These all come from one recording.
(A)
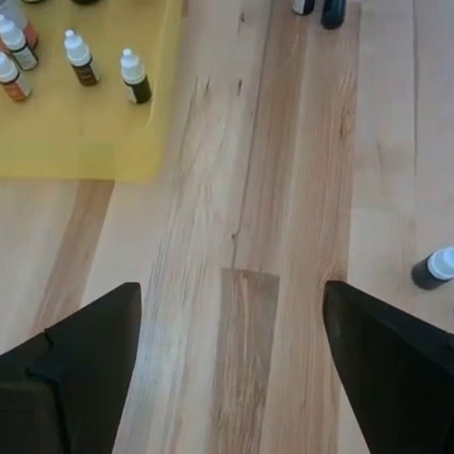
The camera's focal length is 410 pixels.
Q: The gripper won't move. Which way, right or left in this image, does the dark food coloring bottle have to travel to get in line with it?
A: right
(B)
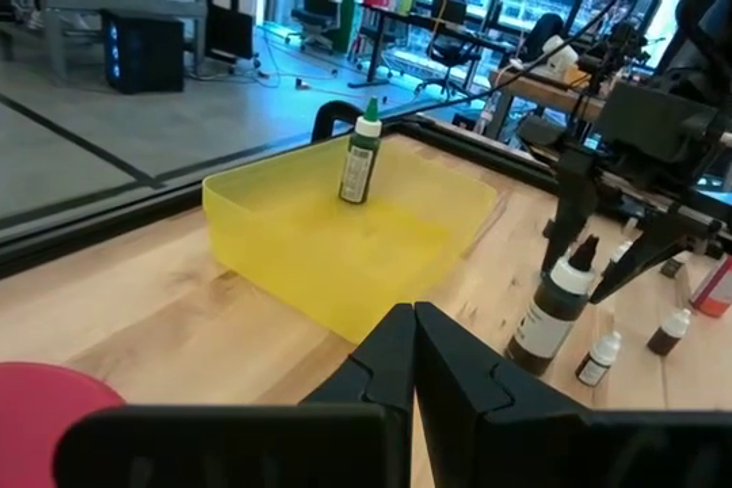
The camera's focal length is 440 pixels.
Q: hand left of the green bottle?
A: no
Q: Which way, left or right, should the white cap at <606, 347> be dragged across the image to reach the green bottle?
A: left
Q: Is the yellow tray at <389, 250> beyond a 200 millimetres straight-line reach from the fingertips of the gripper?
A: yes
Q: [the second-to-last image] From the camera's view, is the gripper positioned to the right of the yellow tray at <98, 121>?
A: yes
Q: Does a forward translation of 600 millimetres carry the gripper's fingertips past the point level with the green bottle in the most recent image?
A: yes
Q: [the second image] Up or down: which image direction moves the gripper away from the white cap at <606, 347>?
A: up
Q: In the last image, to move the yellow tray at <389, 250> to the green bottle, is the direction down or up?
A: up
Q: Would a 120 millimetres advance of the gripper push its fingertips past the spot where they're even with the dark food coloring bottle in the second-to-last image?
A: no
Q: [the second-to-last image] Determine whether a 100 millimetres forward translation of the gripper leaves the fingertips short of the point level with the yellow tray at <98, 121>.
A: yes
